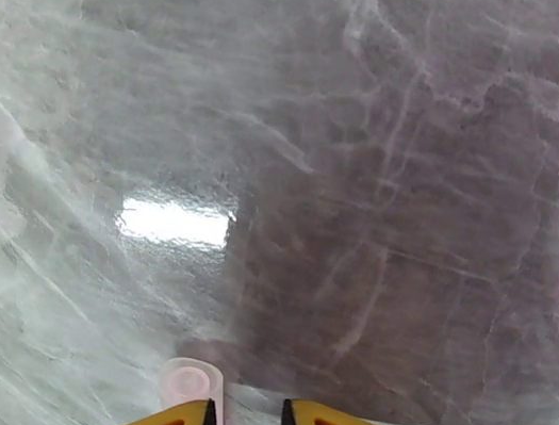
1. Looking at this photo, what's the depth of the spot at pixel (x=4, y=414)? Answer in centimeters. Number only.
16.3
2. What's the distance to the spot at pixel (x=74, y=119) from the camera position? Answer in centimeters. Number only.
8.3
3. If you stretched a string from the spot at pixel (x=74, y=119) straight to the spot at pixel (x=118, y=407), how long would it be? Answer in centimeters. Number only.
8.9
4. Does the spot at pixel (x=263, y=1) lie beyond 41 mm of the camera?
yes
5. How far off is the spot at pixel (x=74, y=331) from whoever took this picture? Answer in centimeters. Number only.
11.2
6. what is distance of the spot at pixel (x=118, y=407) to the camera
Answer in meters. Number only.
0.123
